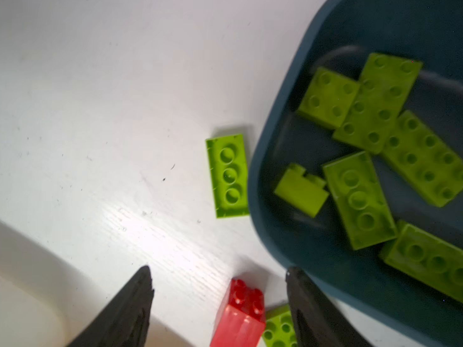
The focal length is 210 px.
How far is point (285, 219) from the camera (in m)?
0.168
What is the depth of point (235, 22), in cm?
18.2
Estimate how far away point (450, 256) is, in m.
0.151
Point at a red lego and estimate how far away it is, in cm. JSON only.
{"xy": [241, 314], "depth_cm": 16.1}
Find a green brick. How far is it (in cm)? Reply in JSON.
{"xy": [350, 174], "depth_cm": 15.8}
